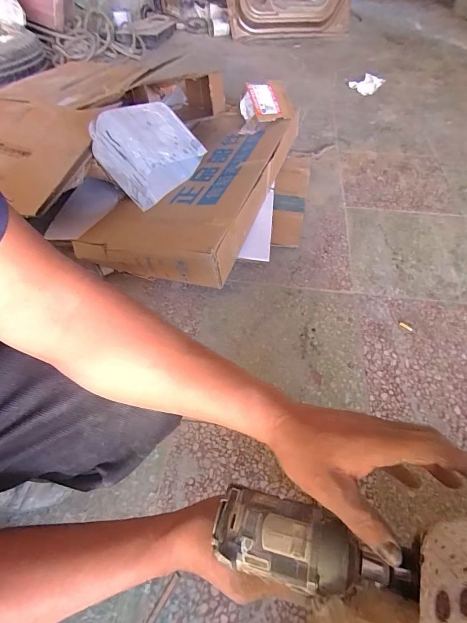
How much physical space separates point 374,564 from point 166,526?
0.643 feet

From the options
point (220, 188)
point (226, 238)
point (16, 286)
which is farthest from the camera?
point (220, 188)

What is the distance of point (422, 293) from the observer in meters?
0.890

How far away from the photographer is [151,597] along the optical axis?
508 millimetres

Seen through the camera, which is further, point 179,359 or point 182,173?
point 182,173

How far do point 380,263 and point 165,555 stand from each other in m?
0.913

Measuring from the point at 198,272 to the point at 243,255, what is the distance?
0.196m

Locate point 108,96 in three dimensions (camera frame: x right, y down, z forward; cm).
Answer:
(-41.4, -71.0, 107.4)

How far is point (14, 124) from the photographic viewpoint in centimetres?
116.6

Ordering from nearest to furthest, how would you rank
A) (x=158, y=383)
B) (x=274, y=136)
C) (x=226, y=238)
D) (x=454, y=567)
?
(x=454, y=567) → (x=158, y=383) → (x=226, y=238) → (x=274, y=136)

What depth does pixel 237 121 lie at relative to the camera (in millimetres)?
1284

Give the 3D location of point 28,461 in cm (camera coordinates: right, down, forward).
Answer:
(-21.4, 15.6, 33.9)

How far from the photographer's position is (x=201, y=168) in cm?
107.6

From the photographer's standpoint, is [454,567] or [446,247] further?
[446,247]

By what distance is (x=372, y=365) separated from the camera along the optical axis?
29.52 inches

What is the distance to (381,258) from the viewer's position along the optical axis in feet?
3.224

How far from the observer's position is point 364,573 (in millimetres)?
271

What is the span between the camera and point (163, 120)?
0.888m

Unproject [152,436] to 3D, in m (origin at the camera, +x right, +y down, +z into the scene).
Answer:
(-0.091, 0.140, 0.364)

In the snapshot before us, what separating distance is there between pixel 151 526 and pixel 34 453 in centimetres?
14.3

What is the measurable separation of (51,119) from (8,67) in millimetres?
986

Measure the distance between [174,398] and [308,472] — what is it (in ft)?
0.449
